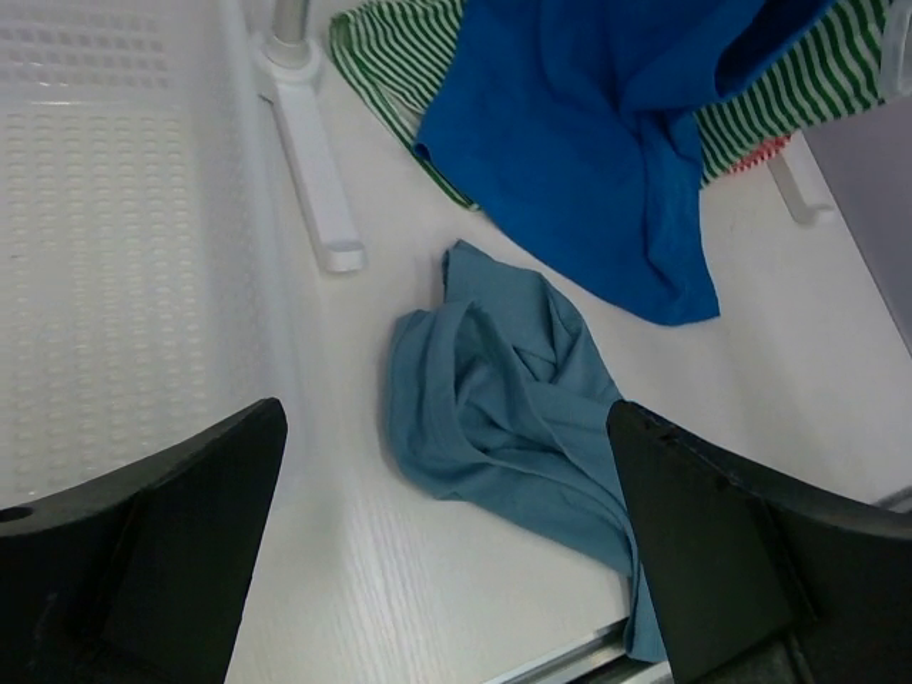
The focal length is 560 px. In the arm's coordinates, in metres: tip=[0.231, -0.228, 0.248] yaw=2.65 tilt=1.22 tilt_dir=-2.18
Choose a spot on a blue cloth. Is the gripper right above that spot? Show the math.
Blue cloth: at (559, 121)
Spot straight below the gripper: (340, 488)
Gap right in the image ≈ 0.166 m
Gap up in the image ≈ 0.325 m
Image right, in the arm's axes = (cos(yaw), sin(yaw)) = (cos(2.65), sin(2.65)) = (-0.882, 0.472)
Image up, in the arm's axes = (-sin(yaw), cos(yaw)) = (-0.472, -0.882)
Move = gap right * image right + gap up * image up = 0.166 * (-0.882, 0.472) + 0.325 * (-0.472, -0.882) = (-0.300, -0.208) m
Target = tip + move = (0.231, -0.228) + (-0.300, -0.208) = (-0.069, -0.436) m
Distance to move = sqrt((-0.300)^2 + (-0.208)^2) = 0.365 m
Lined up (within 0.02 m)? 0.365 >= 0.02, so no
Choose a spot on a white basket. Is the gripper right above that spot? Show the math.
White basket: at (147, 328)
Spot straight below the gripper: (340, 488)
Gap right in the image ≈ -0.132 m
Gap up in the image ≈ 0.096 m
Image right, in the arm's axes = (cos(yaw), sin(yaw)) = (cos(2.65), sin(2.65)) = (-0.882, 0.472)
Image up, in the arm's axes = (-sin(yaw), cos(yaw)) = (-0.472, -0.882)
Move = gap right * image right + gap up * image up = -0.132 * (-0.882, 0.472) + 0.096 * (-0.472, -0.882) = (0.071, -0.147) m
Target = tip + move = (0.231, -0.228) + (0.071, -0.147) = (0.302, -0.375) m
Distance to move = sqrt(0.071^2 + (-0.147)^2) = 0.163 m
Lined up (within 0.02 m)? 0.163 >= 0.02, so no
